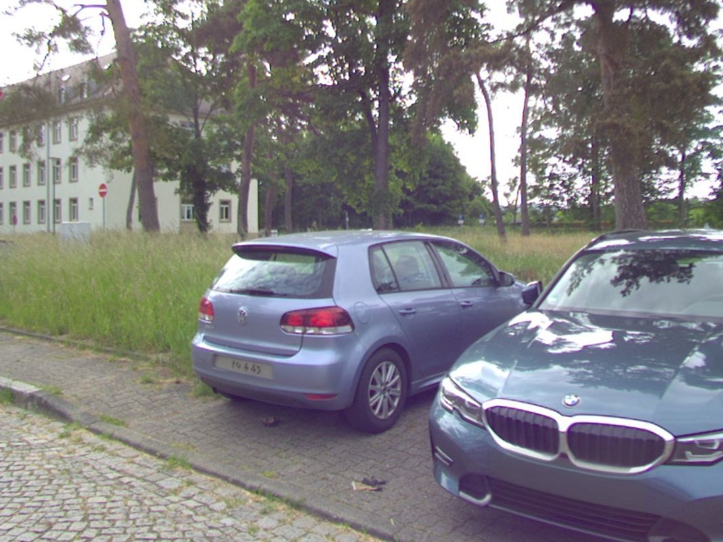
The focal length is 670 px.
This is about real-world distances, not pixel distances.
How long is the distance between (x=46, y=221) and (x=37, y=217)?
180cm

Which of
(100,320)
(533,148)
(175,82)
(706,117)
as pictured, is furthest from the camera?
(533,148)

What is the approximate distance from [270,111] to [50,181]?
145 feet

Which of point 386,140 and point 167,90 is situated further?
point 167,90

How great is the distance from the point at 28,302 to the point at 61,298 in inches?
34.1

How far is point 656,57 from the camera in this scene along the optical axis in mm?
8827

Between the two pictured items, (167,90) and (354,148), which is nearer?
(354,148)

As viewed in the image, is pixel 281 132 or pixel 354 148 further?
pixel 281 132

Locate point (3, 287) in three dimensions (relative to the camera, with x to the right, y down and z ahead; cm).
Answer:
(-574, 25, 1082)

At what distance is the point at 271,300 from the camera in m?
4.91

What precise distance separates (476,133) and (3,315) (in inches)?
652

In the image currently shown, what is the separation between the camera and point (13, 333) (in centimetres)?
914

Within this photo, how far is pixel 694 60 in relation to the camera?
889cm

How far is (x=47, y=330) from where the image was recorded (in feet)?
29.2

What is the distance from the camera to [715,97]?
9.36 metres

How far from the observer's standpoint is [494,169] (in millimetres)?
38410

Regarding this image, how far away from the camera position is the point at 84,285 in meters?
9.24

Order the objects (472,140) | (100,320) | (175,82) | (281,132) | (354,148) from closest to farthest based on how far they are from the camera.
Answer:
(100,320)
(472,140)
(354,148)
(175,82)
(281,132)

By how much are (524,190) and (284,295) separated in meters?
46.3

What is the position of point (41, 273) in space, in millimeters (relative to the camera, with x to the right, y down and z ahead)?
(-4807, 28, 10122)

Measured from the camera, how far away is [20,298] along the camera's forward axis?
34.5ft

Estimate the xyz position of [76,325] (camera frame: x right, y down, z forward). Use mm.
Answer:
(-3661, 669, 8700)

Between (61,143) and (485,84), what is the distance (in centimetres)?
5918
